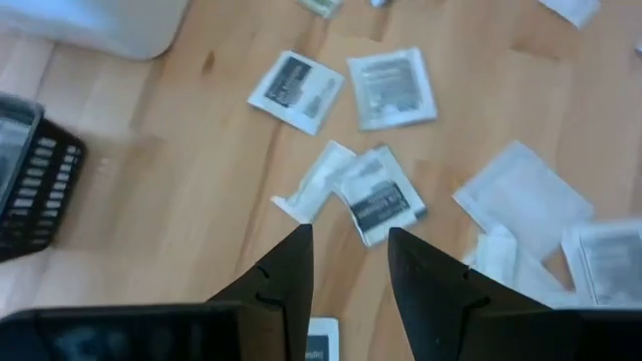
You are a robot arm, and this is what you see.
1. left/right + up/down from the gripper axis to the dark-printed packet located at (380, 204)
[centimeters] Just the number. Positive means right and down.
(2.8, 3.2)
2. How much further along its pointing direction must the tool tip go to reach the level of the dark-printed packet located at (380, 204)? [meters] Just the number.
0.104
